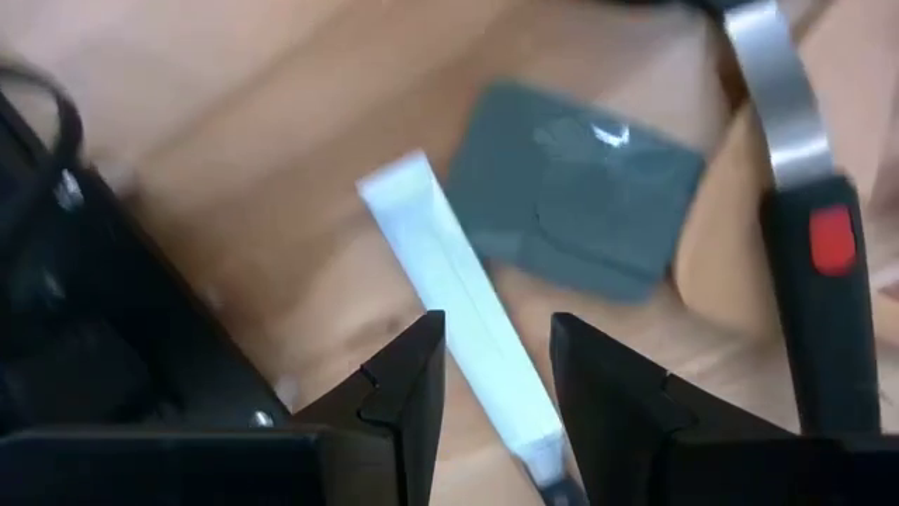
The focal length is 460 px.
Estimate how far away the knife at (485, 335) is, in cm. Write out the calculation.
Actual size ≈ 2.9 cm
Endpoints: (451, 353), (511, 322)
Apparent size = √((511 − 451)² + (353 − 322)²) = 68 px
Depth = focal length × actual size ÷ apparent size = 460 × 2.9 ÷ 68 = 19.6 cm
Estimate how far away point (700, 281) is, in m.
0.189
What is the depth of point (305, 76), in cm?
16.1
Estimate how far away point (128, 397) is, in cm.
16.2
